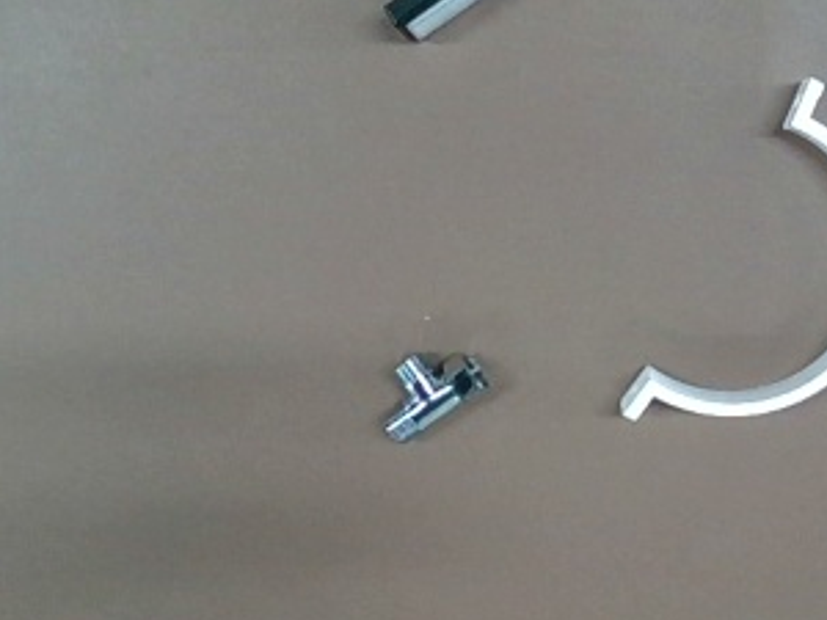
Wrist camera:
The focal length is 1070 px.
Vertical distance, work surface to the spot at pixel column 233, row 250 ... 0 centimetres
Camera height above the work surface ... 56 centimetres
